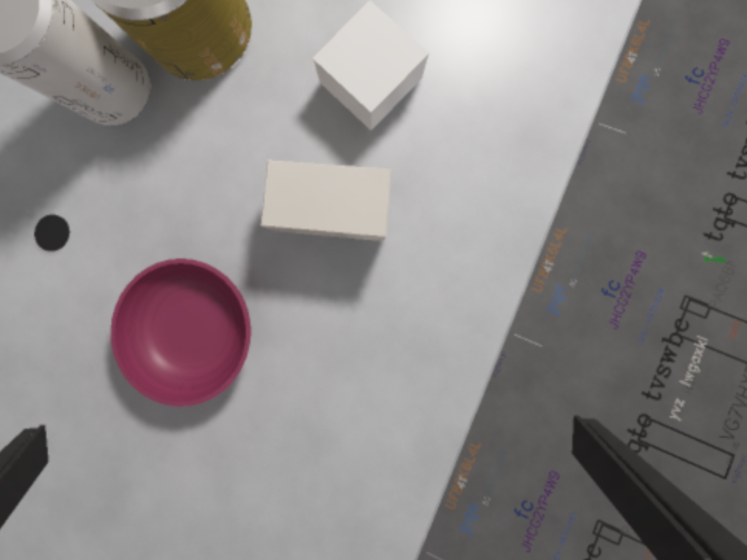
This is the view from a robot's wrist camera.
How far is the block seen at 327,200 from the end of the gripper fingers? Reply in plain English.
About 0.209m.
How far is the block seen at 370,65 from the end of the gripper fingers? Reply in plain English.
About 0.257m.
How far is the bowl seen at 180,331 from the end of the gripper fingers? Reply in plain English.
About 0.275m.
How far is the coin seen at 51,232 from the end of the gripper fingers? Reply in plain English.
About 0.331m.
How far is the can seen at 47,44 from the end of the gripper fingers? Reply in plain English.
About 0.238m.
